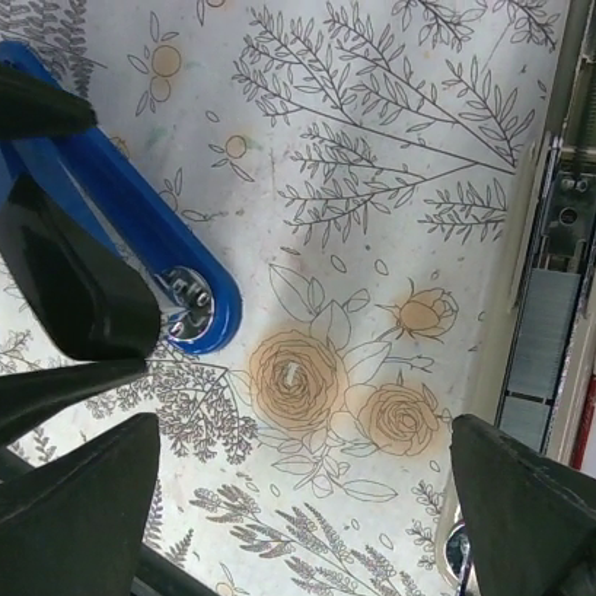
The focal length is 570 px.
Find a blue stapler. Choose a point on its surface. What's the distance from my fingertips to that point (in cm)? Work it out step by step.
Where the fingertips would meet: pixel (304, 427), depth ≈ 14.9 cm
Blue stapler: pixel (195, 292), depth ≈ 21.2 cm
Forward = object depth − fingertip depth = 21.2 − 14.9 = 6.3 cm
Right of the fingertips ≈ -4.0 cm
Down from the fingertips ≈ -4.2 cm
Total distance = √(forward² + right² + down²) = √(6.3² + (-4.0)² + (-4.2)²) = 8.6 cm
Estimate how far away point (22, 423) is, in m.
0.170
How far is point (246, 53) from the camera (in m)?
0.198
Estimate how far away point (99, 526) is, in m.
0.106
